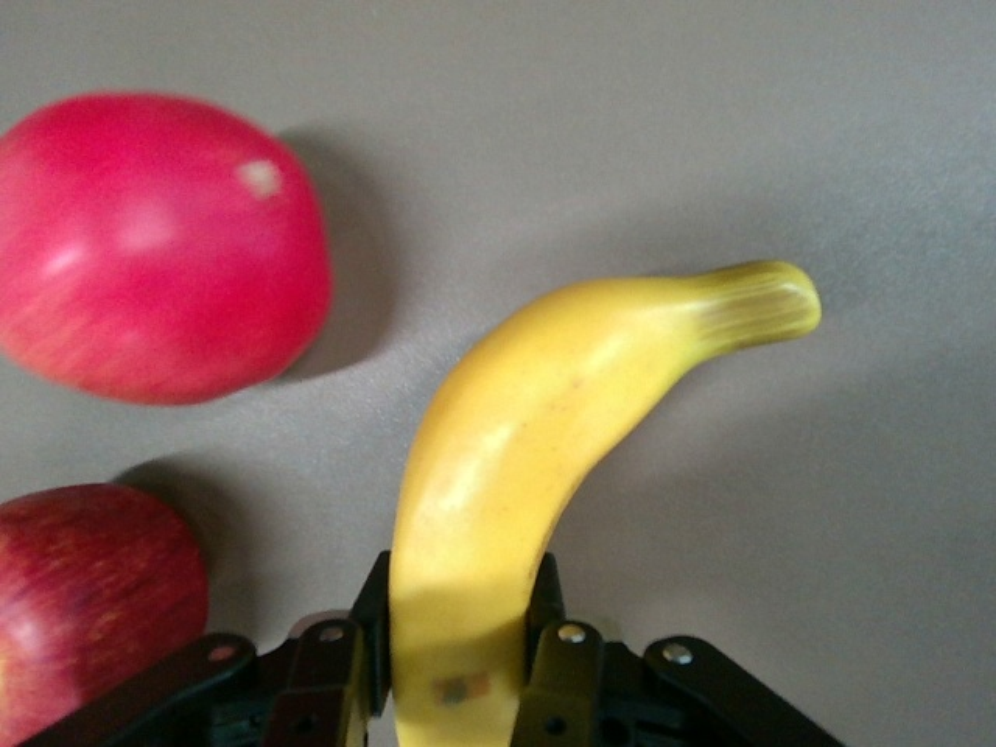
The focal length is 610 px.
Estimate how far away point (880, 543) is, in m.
0.164
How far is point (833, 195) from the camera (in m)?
0.160
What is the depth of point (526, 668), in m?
0.129
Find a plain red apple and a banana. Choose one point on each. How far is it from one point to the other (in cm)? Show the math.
Plain red apple: pixel (167, 268), depth ≈ 11.9 cm
Banana: pixel (554, 388), depth ≈ 12.1 cm
Gap across the image ≈ 8.0 cm
Depth gap = 12.1 - 11.9 = 0.2 cm
Total distance = √(gap across the image² + depth gap²) = √(8.0² + 0.2²) = 8.0 cm
